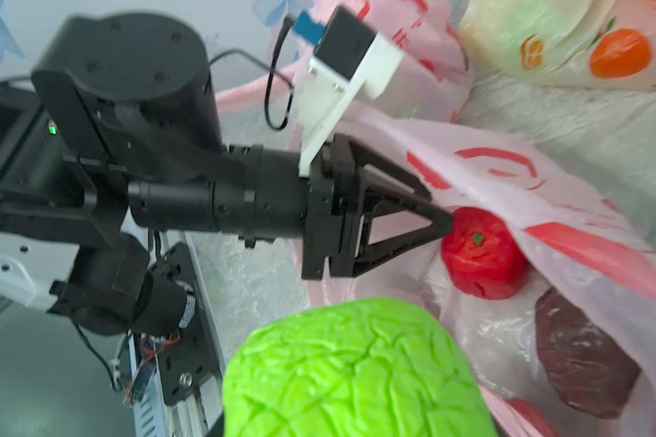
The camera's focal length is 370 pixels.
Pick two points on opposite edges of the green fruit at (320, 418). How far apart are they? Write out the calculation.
Actual span ≈ 4.7 cm
Edges: (225, 418), (490, 418)
Apparent span = 490 - 225 = 265 px
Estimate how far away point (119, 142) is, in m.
0.180
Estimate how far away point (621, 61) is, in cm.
32.8
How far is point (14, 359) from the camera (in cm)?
56.8
